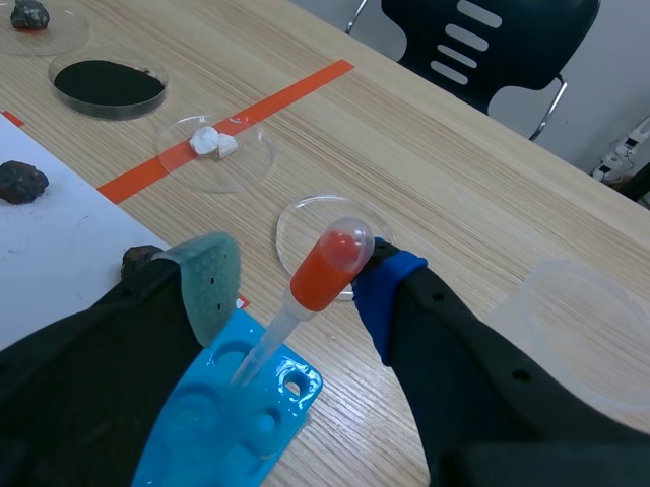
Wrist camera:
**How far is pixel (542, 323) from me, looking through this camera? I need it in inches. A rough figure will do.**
12 in

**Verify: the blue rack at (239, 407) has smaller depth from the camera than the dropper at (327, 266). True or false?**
false

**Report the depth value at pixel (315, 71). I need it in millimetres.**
431 mm

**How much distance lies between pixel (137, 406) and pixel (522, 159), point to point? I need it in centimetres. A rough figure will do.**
45 cm

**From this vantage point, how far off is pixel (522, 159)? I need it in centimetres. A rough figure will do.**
43 cm

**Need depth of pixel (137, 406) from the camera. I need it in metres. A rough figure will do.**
0.07 m

